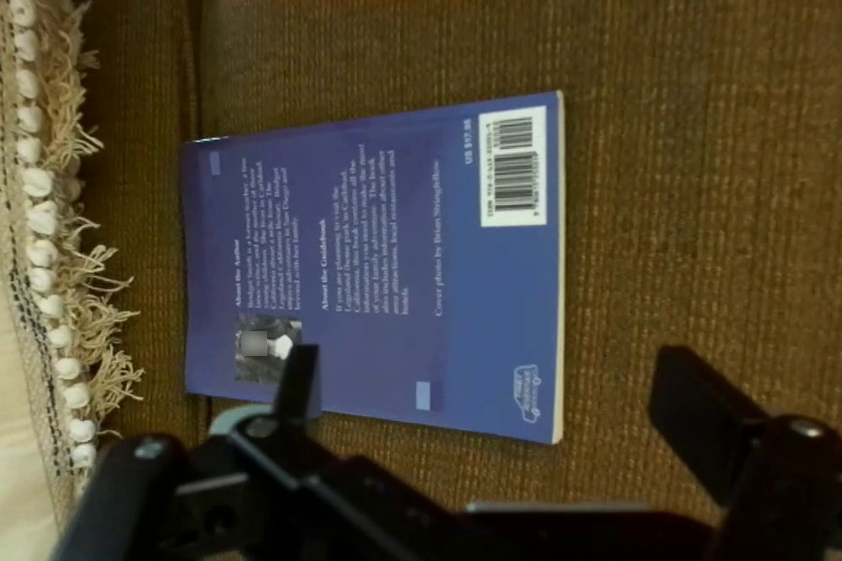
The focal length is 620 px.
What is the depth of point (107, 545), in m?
0.09
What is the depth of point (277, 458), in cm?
10.6
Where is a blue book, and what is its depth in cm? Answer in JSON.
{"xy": [376, 223], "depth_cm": 32.0}
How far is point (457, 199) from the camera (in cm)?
29.7
